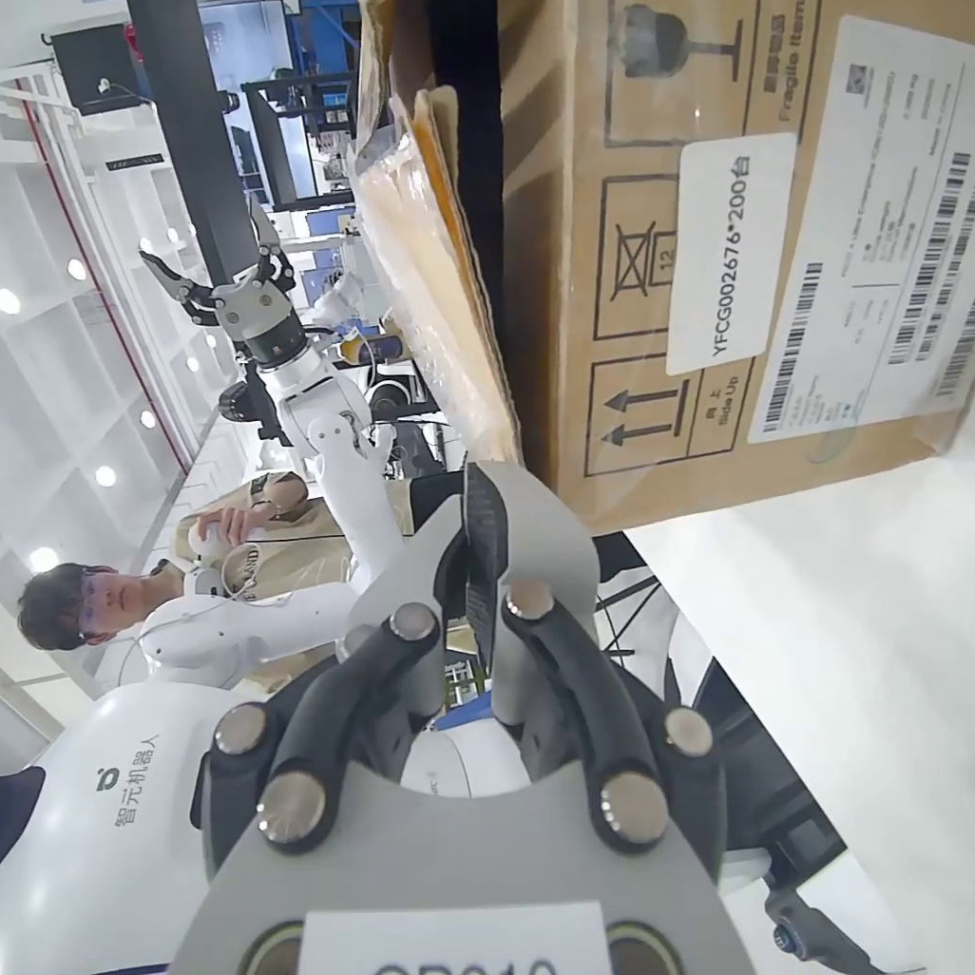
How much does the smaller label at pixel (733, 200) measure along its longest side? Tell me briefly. Roughly 51mm.
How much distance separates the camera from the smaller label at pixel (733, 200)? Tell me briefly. I'd estimate 97mm.
